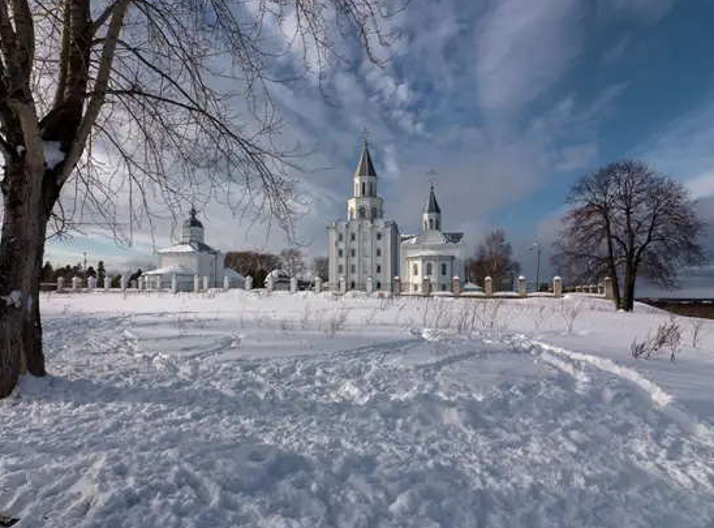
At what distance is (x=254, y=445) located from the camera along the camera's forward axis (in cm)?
311

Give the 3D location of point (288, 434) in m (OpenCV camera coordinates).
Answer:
(-0.53, 1.35, 3.34)

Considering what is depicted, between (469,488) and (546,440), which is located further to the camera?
(546,440)

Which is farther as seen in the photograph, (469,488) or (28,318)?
(28,318)

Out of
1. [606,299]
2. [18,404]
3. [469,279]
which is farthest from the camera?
[469,279]

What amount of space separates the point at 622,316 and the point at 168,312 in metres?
15.8

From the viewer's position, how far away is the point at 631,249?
862 inches

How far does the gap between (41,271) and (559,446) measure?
560cm

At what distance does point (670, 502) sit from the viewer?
8.34 feet

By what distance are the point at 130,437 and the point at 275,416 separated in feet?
3.63

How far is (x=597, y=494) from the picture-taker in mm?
2604

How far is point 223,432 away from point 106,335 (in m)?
6.02

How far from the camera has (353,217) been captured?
58581 mm

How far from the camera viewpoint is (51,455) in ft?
9.82

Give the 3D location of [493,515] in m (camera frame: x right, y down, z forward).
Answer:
(0.78, 1.43, 2.37)

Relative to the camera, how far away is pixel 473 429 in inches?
136

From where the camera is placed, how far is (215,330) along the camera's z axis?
26.9 feet

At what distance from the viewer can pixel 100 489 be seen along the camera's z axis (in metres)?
2.50

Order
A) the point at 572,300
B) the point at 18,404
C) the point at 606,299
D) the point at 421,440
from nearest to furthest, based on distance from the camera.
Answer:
the point at 421,440
the point at 18,404
the point at 572,300
the point at 606,299

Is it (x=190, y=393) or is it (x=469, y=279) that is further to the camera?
(x=469, y=279)

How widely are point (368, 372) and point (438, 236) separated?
166ft

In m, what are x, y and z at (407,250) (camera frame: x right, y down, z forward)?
(6.81, -1.77, 55.23)

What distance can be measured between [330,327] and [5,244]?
505 cm
